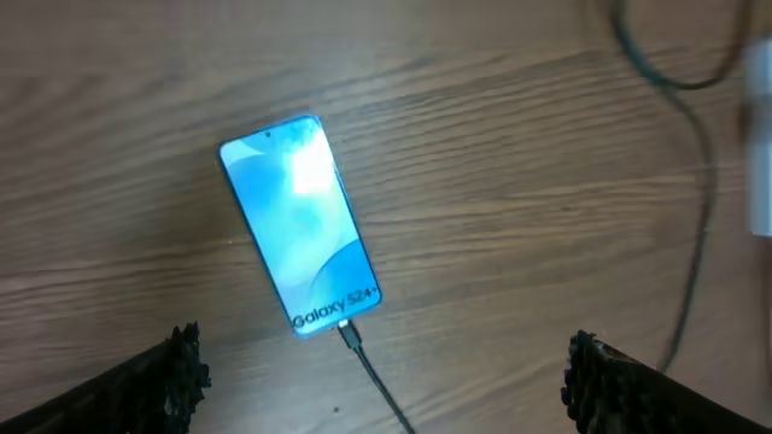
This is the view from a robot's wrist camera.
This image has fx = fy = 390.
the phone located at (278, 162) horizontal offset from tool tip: left by 78 millimetres
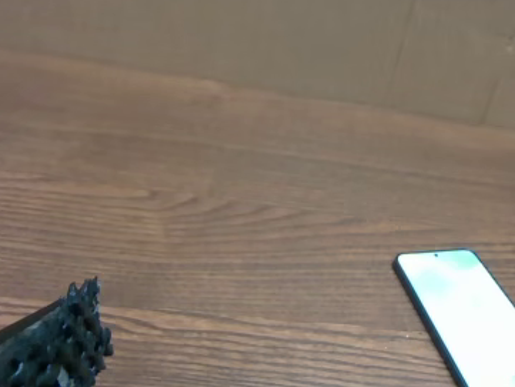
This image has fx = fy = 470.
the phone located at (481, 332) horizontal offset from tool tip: right by 109 millimetres
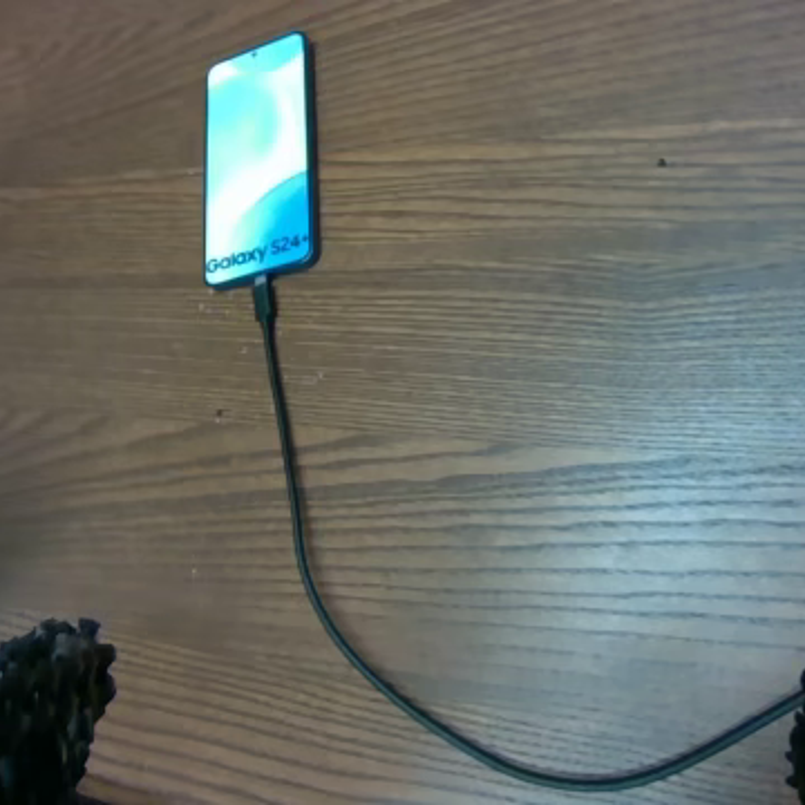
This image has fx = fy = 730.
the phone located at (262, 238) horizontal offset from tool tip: left by 119 millimetres
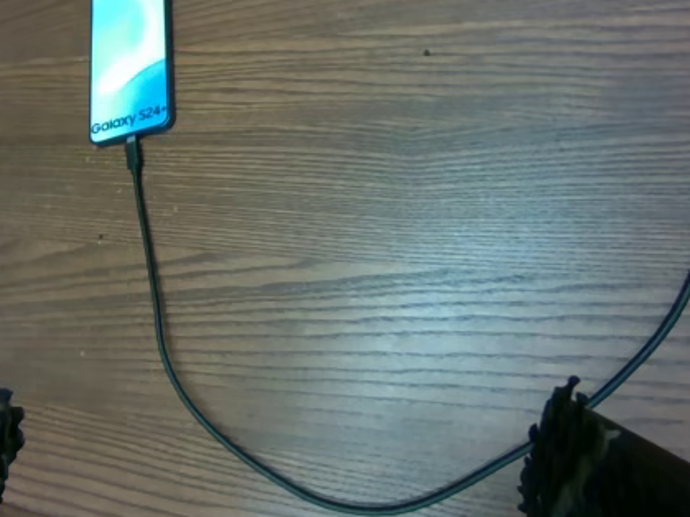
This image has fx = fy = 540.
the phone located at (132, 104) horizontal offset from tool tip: left by 119 millimetres
